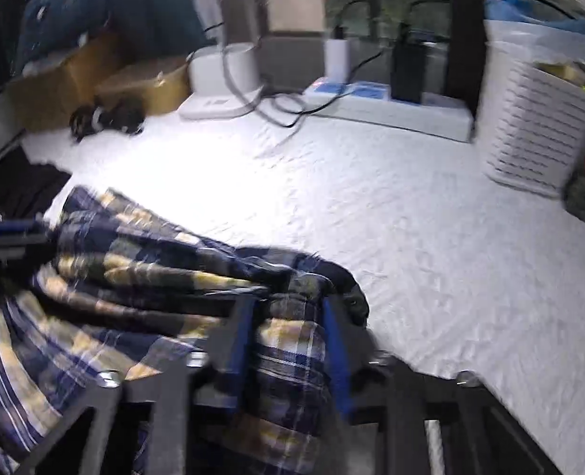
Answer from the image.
<question>What depth does the camera see the pants located at (123, 279) at (cm)? Format: JSON</question>
<answer>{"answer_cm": 12.1}</answer>
<question>How far is the point at (119, 378) located from the pants located at (123, 279) (cm)? Format: JSON</question>
<answer>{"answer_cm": 6.5}</answer>
<question>What's the depth of the table located at (432, 228) in this frame (cm)? Format: JSON</question>
<answer>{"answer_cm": 19.4}</answer>
<question>i need the depth for the point at (119, 378)
[cm] Format: JSON</question>
<answer>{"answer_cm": 6.7}</answer>
<question>What depth would a depth sensor at the camera report for the point at (148, 29) (cm)? Format: JSON</question>
<answer>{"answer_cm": 34.8}</answer>
